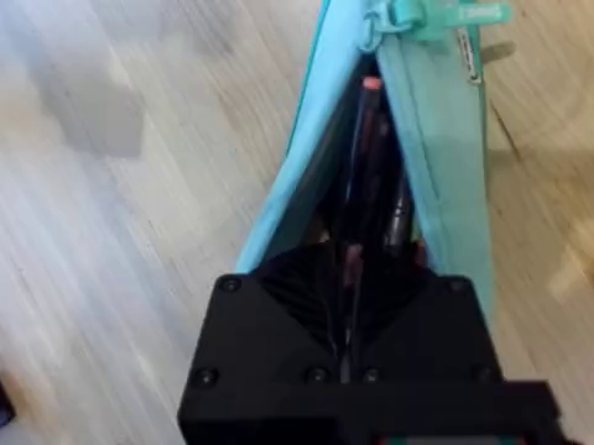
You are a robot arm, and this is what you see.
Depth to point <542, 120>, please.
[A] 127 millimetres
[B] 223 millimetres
B

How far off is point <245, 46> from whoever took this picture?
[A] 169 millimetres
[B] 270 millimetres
B

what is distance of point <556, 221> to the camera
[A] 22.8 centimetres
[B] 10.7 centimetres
A

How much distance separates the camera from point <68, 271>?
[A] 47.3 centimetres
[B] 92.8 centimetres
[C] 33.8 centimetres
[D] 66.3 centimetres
C

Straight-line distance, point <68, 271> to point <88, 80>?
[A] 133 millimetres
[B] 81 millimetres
A

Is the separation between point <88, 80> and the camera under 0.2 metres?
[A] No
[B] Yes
A

